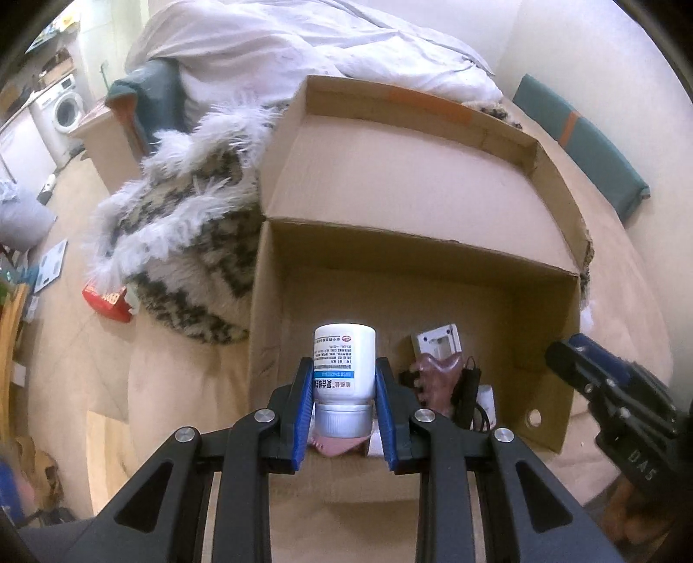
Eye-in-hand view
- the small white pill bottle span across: 0.025 metres
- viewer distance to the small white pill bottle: 0.103 metres
